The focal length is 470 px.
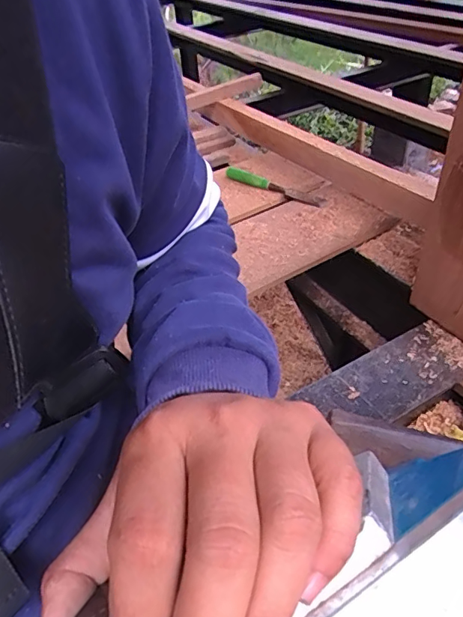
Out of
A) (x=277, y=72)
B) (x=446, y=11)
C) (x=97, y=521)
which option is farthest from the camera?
(x=446, y=11)

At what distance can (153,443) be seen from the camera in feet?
0.52

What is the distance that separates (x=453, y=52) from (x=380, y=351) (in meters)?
1.73

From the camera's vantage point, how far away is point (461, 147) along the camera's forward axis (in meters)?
0.54

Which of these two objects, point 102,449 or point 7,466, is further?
point 102,449

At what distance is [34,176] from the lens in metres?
0.18

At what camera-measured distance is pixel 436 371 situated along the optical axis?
624mm

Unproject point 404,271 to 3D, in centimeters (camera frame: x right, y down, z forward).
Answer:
(29.1, -6.2, 78.9)

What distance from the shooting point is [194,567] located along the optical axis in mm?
126

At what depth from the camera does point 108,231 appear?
219 mm

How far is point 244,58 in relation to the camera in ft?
6.52

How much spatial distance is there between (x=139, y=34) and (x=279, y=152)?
928mm

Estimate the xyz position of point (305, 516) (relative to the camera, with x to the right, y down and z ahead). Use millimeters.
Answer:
(21, 60, 135)

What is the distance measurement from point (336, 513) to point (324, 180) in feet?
3.05

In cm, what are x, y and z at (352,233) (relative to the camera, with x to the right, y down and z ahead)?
(22.0, -13.7, 85.4)

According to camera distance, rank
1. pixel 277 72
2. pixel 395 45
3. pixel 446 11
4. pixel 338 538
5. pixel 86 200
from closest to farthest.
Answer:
pixel 338 538
pixel 86 200
pixel 277 72
pixel 395 45
pixel 446 11

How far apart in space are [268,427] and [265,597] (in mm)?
52

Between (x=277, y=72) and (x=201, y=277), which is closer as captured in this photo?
(x=201, y=277)

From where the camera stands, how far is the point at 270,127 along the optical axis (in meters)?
1.09

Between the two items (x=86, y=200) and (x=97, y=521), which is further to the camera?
(x=86, y=200)

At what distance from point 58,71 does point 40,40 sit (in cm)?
1.2

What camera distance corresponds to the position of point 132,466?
149 millimetres

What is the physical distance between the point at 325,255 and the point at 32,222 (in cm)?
67.3
